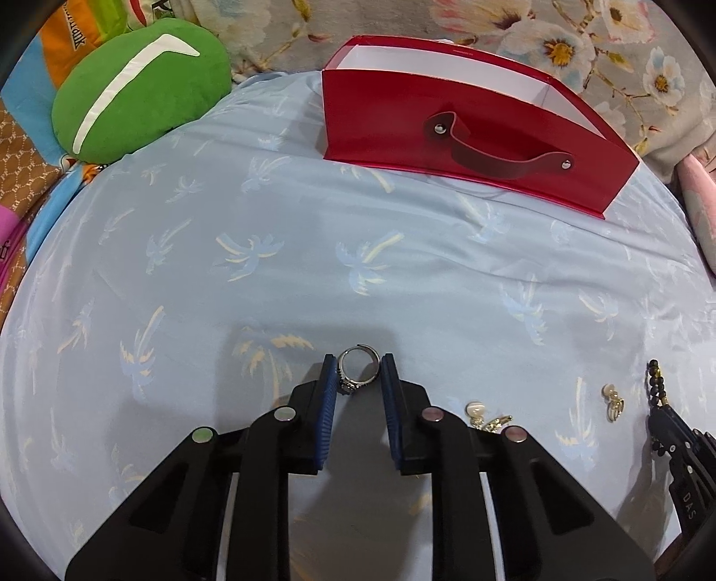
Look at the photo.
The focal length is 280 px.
Is it the spot at pixel (149, 365) or the spot at pixel (142, 305) that's closer to the camera?
The spot at pixel (149, 365).
Need to know the nearer one: the spot at pixel (359, 116) or the spot at pixel (138, 159).
The spot at pixel (359, 116).
Could you check which is nearer to the camera, the spot at pixel (356, 318) or the spot at pixel (503, 156)?
The spot at pixel (356, 318).
Find the distance between the spot at pixel (366, 213) and the camera.
Around 18.7 centimeters.
Distance of the spot at pixel (149, 365) relative to the spot at pixel (366, 213)?
Around 17.3 centimeters.
Estimate how far the spot at pixel (356, 318) lies from the spot at pixel (503, 156) in the physical scene.
Around 19.1 centimeters.
How long would a straight line from the spot at pixel (359, 116) to the spot at pixel (138, 159) be?
Around 33.2 centimeters.
